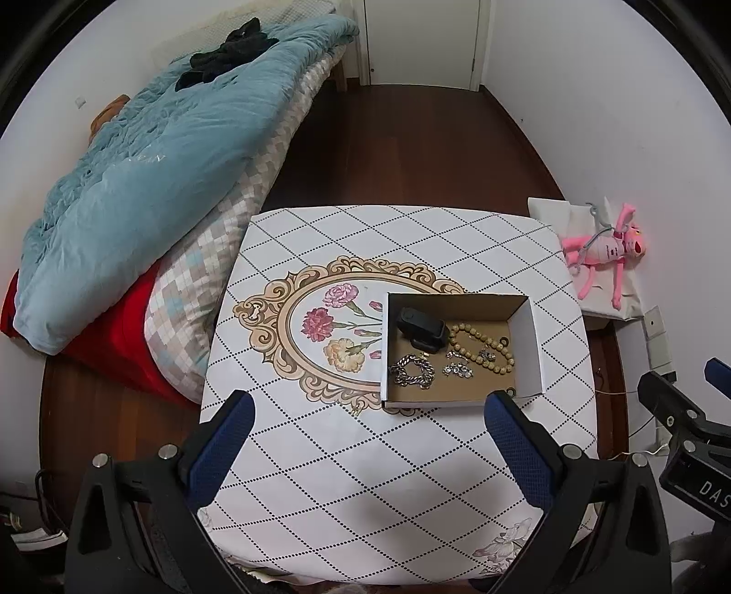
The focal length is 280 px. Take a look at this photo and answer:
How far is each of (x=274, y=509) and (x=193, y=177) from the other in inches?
20.48

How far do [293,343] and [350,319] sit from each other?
83 mm

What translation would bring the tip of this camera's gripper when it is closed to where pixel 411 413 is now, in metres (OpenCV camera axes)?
(0.054, 0.090, 0.189)

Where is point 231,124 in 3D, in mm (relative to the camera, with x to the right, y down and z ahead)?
(-275, -377, 425)

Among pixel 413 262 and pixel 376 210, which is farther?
pixel 376 210

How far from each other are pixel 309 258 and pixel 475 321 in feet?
0.856

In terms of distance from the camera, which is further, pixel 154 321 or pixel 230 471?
pixel 154 321

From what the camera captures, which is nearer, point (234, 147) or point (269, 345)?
point (269, 345)

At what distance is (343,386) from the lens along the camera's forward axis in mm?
338

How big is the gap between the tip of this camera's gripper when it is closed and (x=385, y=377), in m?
0.142

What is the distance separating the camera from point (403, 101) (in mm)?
1489

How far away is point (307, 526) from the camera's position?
26.2cm

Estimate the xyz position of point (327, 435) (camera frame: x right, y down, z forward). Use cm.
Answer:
(-4.8, 15.1, 31.3)

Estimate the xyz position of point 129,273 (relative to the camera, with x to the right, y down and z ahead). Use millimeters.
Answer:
(-378, -59, 324)

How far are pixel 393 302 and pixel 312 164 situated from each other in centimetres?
114.7

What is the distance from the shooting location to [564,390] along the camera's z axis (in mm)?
311

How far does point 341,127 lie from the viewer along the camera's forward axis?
1.346m

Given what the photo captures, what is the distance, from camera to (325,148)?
125.3 centimetres

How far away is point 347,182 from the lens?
1.122 m

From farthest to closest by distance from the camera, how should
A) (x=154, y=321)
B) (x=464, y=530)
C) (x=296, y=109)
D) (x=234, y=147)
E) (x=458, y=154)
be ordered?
1. (x=458, y=154)
2. (x=296, y=109)
3. (x=234, y=147)
4. (x=154, y=321)
5. (x=464, y=530)

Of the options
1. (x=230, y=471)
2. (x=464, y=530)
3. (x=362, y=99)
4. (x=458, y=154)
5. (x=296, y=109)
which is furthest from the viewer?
(x=362, y=99)

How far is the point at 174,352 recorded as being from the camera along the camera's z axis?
1.180ft

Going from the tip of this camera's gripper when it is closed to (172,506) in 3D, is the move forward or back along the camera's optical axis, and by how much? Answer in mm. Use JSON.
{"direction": "back", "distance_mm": 88}

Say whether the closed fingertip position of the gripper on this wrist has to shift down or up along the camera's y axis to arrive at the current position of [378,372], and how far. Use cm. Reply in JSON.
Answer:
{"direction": "down", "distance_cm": 4.2}

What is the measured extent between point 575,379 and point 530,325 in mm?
138

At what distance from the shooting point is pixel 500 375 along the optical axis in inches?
12.93

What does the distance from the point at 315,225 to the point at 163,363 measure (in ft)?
1.131
